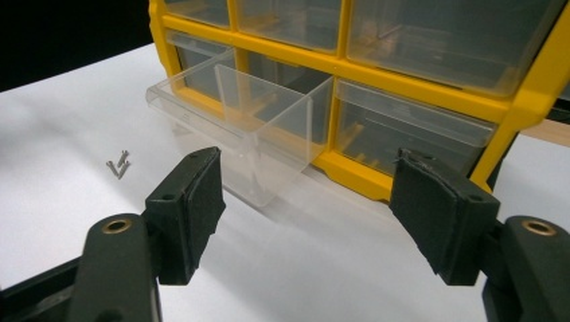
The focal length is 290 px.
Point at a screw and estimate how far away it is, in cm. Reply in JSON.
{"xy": [109, 163], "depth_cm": 32.1}
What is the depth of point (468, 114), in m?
0.19
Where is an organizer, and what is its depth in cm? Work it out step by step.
Pixel: (428, 77)
Opposite edges: (161, 99), (554, 99)
Size in pixels = 554 - 161 = 393 px
Physical size ~ 25.2 cm
Distance = focal length * physical size / size in pixels = 290 * 25.2 / 393 = 18.6 cm
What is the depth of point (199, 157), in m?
0.10
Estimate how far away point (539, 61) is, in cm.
15.1
